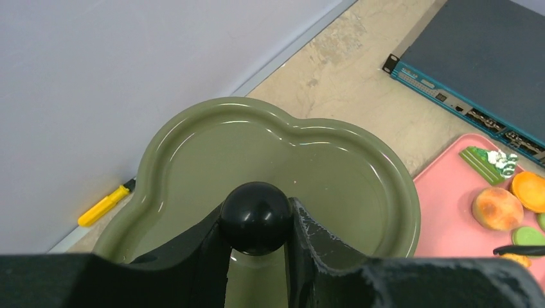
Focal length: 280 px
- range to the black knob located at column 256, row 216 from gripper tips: 4.2 centimetres
